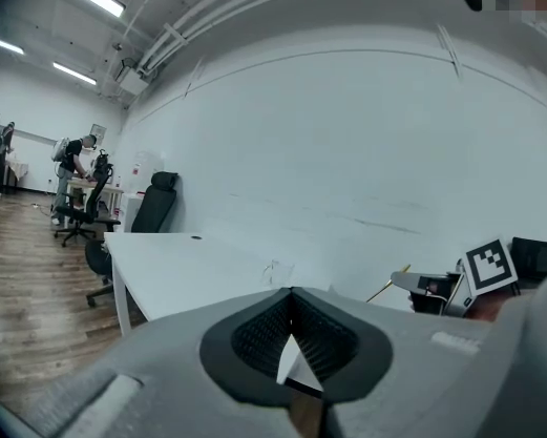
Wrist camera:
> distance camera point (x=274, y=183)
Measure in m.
It's roughly 0.851 metres from the lens.
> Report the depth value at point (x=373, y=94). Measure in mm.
That's 594 millimetres.
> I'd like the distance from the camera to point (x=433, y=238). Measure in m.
Somewhere near 0.471 metres.
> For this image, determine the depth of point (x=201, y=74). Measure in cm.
145.9 centimetres or so.
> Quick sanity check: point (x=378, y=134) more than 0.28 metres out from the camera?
Yes.
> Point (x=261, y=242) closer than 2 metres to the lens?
Yes.
